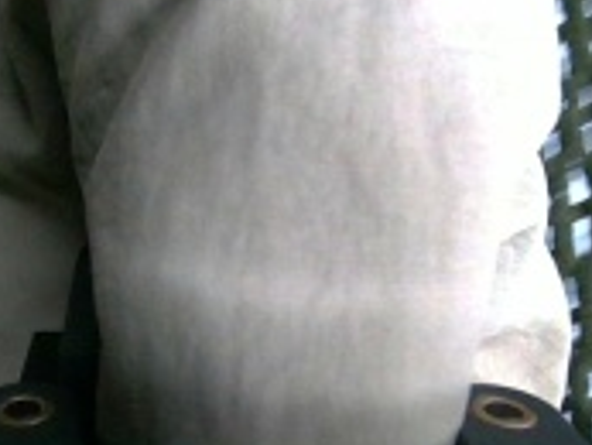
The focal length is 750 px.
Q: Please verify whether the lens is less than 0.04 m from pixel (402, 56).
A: no
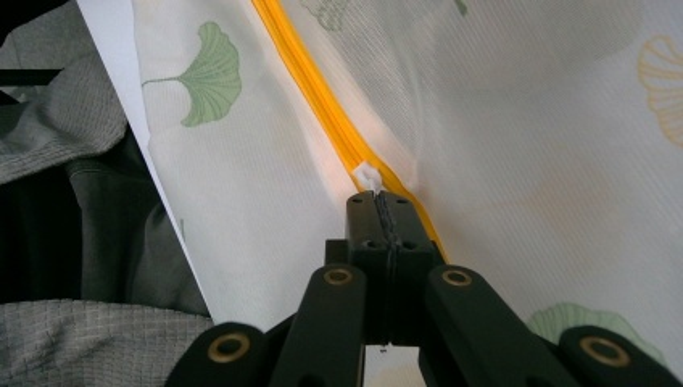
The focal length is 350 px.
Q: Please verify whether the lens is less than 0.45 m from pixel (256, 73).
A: yes
